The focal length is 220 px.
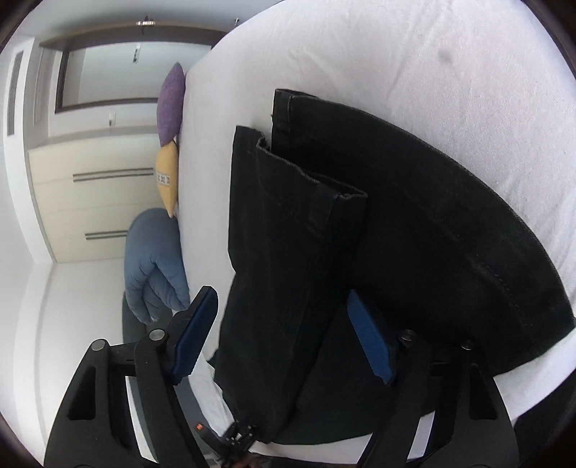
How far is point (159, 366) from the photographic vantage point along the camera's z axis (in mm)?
56

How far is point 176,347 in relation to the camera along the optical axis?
0.217ft

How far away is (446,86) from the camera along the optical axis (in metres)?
0.06

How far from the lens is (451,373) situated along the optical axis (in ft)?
0.17

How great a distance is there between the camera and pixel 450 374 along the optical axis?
0.167ft

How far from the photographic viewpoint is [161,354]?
0.06 meters

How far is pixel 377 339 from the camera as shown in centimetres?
7.6

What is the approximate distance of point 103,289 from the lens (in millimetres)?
2016

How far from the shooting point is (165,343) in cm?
6.8
